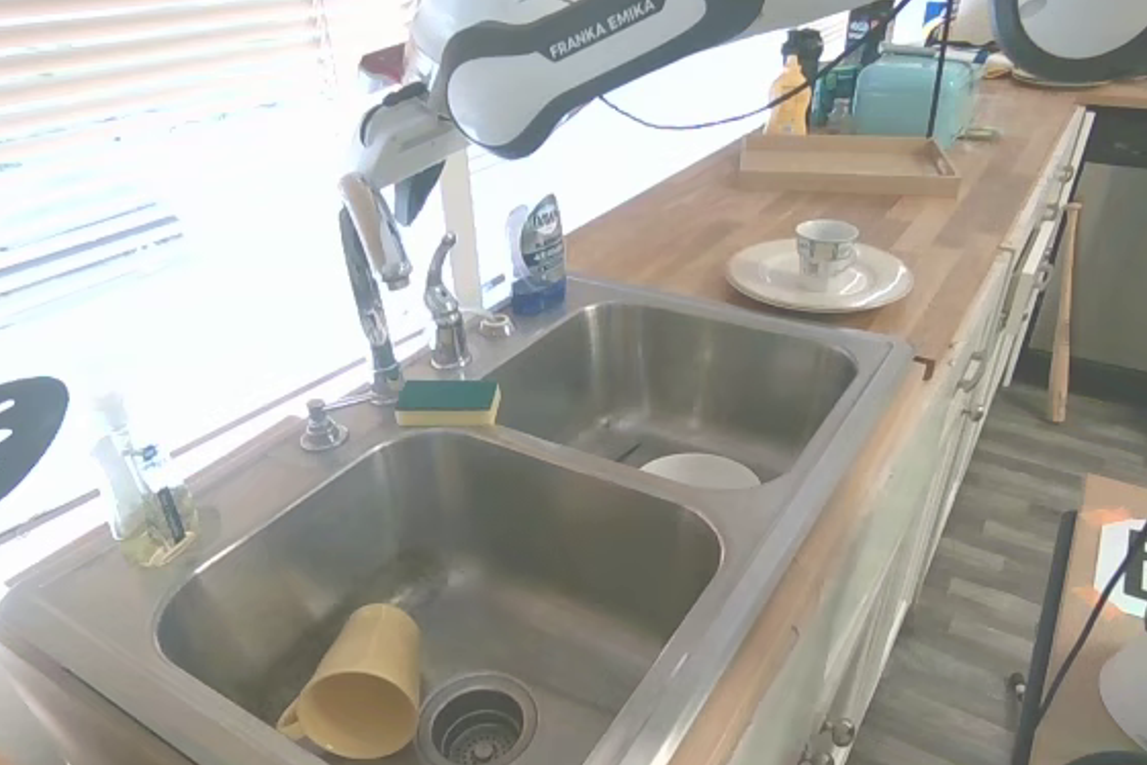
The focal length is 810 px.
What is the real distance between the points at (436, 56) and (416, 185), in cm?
15.7
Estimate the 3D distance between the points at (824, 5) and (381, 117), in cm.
37.5
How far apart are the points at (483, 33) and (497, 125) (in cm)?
6.3
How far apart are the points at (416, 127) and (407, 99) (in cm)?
2.6
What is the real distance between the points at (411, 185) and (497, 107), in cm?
25.5
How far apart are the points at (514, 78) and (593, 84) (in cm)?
5.9
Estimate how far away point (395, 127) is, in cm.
70.6
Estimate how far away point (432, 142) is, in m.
0.772
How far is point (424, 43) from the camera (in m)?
0.692
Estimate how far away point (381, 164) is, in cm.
72.8
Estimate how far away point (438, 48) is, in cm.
68.7
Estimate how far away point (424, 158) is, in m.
0.782
